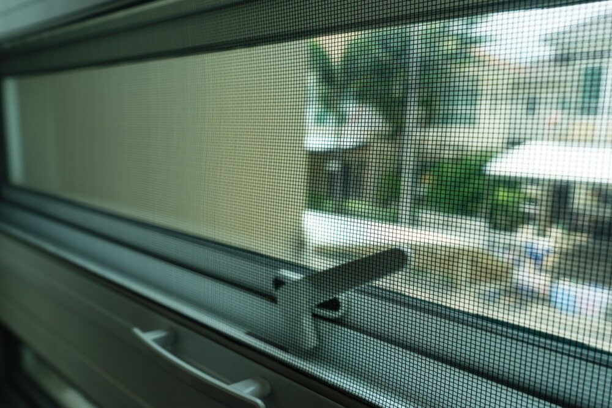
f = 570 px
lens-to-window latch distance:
0.386 meters
